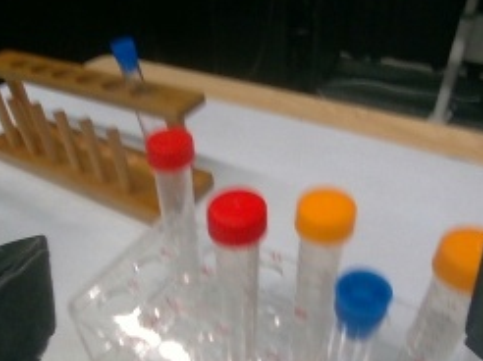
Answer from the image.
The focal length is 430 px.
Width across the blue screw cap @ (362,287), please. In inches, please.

0.6

